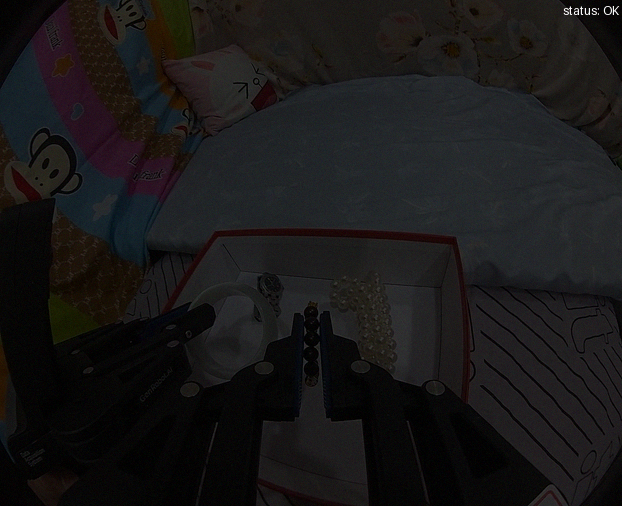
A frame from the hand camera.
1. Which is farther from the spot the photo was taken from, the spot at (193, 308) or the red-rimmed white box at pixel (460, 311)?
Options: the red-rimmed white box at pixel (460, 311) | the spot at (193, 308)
the spot at (193, 308)
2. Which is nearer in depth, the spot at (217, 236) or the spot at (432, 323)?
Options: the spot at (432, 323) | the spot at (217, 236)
the spot at (432, 323)
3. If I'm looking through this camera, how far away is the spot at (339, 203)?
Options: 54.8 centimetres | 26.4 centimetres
26.4 centimetres
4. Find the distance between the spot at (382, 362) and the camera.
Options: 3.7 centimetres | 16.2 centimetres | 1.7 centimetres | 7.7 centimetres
16.2 centimetres
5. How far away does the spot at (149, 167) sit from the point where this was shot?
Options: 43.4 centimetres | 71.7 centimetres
43.4 centimetres
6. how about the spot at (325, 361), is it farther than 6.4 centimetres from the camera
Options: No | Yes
Yes
